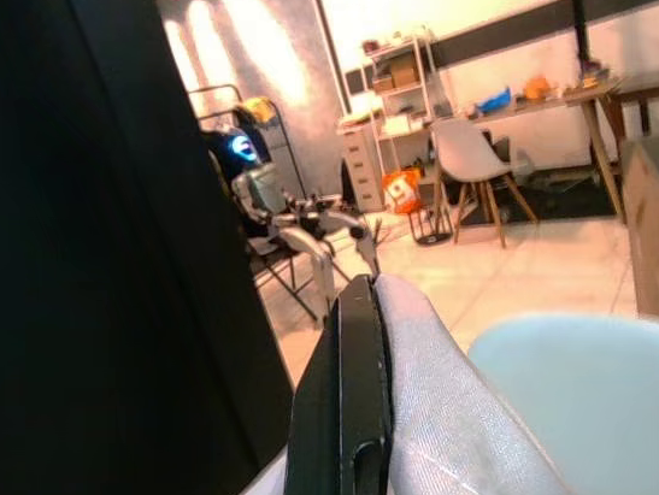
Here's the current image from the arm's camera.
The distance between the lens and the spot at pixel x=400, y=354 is 7.8 cm.
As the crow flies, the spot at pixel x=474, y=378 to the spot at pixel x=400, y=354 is 1.2 cm.
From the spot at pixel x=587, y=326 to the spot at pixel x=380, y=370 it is 37.6 cm.
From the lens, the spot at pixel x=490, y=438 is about 6.4 cm away.
